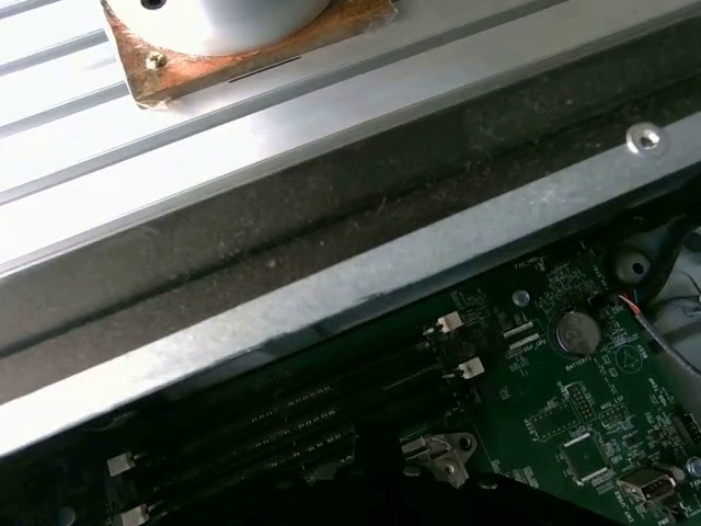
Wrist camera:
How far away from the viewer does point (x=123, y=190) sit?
About 234 mm.
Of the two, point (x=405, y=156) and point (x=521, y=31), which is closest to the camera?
Point (x=405, y=156).
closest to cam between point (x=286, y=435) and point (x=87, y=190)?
Point (x=286, y=435).
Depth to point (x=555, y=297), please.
About 202 mm.
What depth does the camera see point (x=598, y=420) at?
About 189 mm.
